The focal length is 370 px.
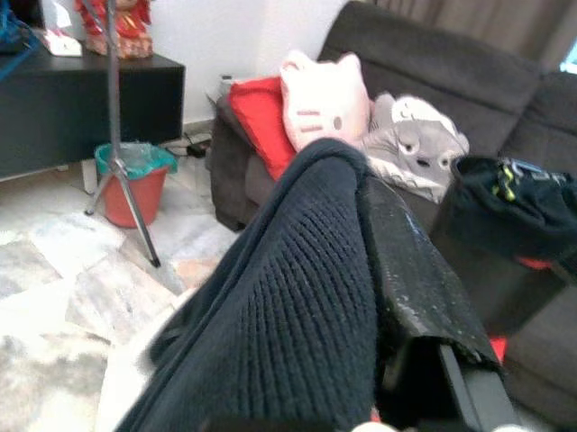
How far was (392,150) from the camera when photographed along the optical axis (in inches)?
44.95

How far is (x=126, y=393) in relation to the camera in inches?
36.52

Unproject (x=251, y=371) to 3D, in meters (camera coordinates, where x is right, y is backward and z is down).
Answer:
(-0.007, -0.066, 0.029)

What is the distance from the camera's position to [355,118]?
1216 mm

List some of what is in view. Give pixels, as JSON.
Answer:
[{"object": "dark knit", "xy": [288, 298]}]

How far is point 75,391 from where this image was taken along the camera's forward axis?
90.8cm

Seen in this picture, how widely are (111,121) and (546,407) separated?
1485mm

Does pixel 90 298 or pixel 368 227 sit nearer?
pixel 368 227

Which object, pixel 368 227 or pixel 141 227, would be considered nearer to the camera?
pixel 368 227

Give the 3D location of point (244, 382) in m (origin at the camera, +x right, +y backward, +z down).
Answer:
(-0.008, -0.065, 0.031)

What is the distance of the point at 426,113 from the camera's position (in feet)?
4.128

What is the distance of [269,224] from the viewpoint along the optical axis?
0.081m

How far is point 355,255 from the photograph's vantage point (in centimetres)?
6.2

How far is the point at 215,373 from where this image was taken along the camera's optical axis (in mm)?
70

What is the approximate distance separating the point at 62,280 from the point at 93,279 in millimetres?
90

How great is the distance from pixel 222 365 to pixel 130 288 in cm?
127.0

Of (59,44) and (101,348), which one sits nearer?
(101,348)

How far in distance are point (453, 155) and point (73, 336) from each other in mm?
1228
